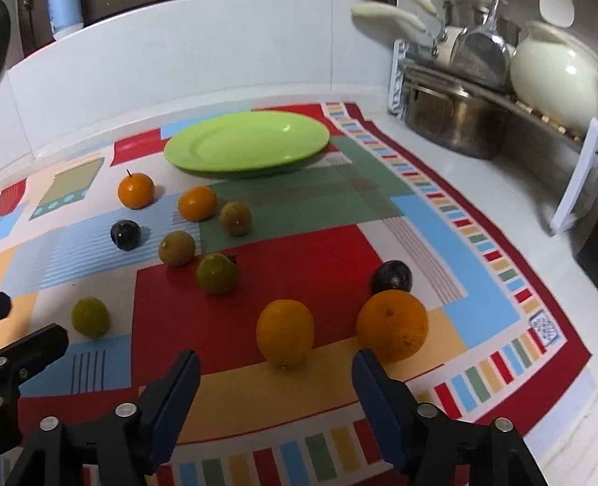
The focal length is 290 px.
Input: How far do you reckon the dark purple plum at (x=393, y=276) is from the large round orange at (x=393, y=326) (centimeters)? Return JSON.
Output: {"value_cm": 4.4}
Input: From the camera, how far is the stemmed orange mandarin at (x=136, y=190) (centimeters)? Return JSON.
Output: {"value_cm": 24.7}
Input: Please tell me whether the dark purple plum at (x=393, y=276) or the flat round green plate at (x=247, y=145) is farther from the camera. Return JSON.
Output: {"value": "flat round green plate"}
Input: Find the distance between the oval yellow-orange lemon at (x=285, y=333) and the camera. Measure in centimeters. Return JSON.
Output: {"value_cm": 13.6}
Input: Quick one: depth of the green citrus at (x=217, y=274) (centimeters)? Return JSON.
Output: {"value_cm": 17.1}
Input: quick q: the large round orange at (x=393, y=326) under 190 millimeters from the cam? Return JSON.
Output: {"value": true}
